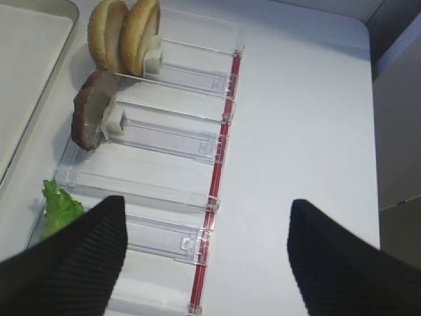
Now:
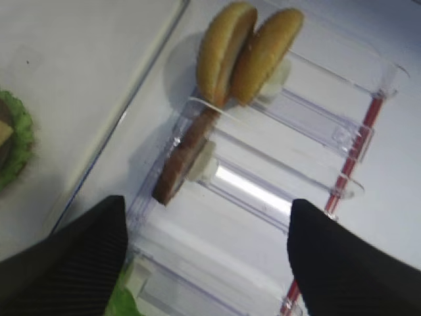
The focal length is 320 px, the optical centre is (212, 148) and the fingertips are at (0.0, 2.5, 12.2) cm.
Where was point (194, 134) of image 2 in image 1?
[93, 78]
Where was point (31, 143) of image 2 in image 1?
out of view
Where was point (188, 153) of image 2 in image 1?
[90, 89]
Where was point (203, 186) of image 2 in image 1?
[121, 144]
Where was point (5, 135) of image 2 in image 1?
out of view
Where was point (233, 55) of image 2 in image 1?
[115, 34]
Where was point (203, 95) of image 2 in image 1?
[98, 63]
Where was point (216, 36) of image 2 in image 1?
[96, 17]
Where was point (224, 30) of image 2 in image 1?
[101, 12]
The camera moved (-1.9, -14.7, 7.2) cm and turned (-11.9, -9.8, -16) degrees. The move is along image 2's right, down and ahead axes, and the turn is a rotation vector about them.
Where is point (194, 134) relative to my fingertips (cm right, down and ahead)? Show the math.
Match in image 1: (93, 78)
Lens distortion: small
Corrected for the turn = (93, 78) rotated by (11.9, 9.8, 16) degrees = (179, -15)
Disparity in y = -15 - 134 = -149 px
Pixels from centre = -15 - 148 = -163 px
Depth = (focal length * move down - pixels from centre * move ahead) / disparity = (320 * (-14.7) - (-163) * 7.2) / (-149) = (-4704 - (-1173.6)) / (-149) = -3530.4 / (-149) = 23.7 cm
Right of the camera = (x - centre x) * depth / focal length = (194 - 212) * 23.7 / 320 = -1.3 cm
Down from the camera = (y - centre y) * depth / focal length = (134 - 148) * 23.7 / 320 = -1.0 cm
Offset = (right, down, depth) - fingertips = (-1.3, -1.0, 23.7) - (0.0, 2.5, 12.2) = (-1.3, -3.5, 11.5) cm
Between the fingers? no
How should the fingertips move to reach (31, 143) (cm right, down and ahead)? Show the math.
Match in image 1: out of view, so can't triangulate
Depth: about 31.3 cm
Right of the camera: about -17.5 cm
Down from the camera: about -0.5 cm
Offset = (right, down, depth) - fingertips = (-17.5, -0.5, 31.3) - (0.0, 2.5, 12.2) = (-17.5, -3.0, 19.1) cm
Between the fingers? no
